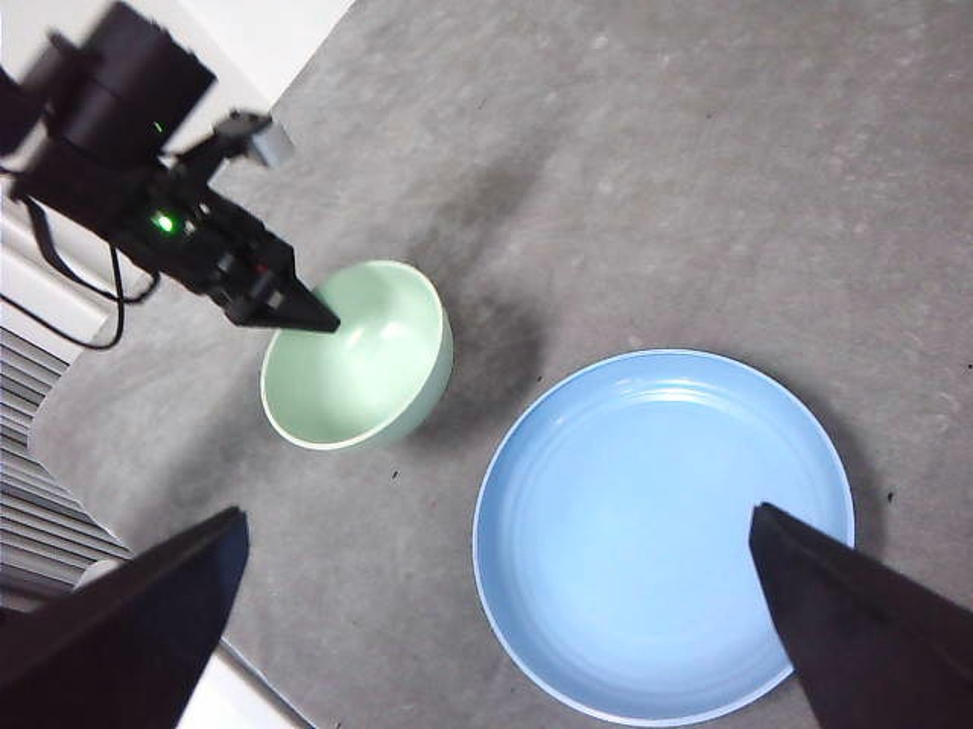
If you want to line up with the plate seen at x=619, y=588, is it a left or a right move?
(1) right
(2) left
(1) right

Give the distance from the end effector fingertips to the green bowl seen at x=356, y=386.
(1) 25.1 in
(2) 14.7 in
(2) 14.7 in

Which way, up or down in its own camera frame, should the end effector shift to point directly at the plate seen at x=619, y=588?
(1) down
(2) up
(1) down

How much more forward travel do the fingers need to be level with the plate seen at x=619, y=588?
(1) 1.5 in
(2) 2.5 in
(3) 4.4 in
(4) 7.5 in
(4) 7.5 in

